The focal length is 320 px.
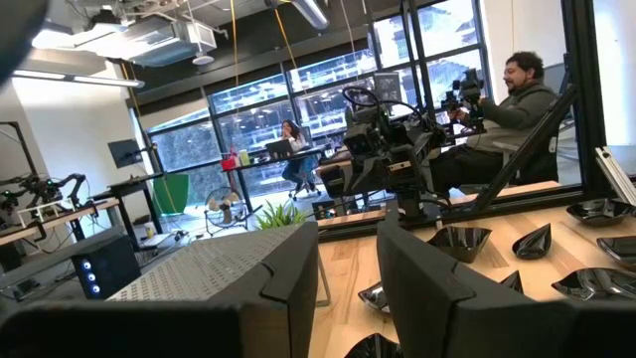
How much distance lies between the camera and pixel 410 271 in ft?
0.25

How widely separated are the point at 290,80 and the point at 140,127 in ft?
7.46

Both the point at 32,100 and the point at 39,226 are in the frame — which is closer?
the point at 39,226

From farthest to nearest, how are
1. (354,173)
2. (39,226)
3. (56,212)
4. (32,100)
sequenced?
(32,100) > (56,212) > (39,226) > (354,173)

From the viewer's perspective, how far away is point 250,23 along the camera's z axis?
4195mm

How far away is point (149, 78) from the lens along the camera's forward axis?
178.13 inches

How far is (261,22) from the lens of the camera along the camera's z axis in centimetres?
417.3

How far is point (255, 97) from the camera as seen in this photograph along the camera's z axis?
4.39 metres

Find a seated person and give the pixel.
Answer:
[512,104]

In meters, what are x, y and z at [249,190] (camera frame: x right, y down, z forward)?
(-1.000, 0.118, 4.597)

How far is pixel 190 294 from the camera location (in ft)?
1.15

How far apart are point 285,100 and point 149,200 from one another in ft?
7.25

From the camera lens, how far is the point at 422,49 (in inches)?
146.14

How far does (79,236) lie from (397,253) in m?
4.23

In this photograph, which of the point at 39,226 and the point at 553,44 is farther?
the point at 553,44

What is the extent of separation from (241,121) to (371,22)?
2.12 metres

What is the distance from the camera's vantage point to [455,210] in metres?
0.71

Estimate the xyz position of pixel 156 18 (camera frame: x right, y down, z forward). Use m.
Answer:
(-1.778, -1.779, 3.466)
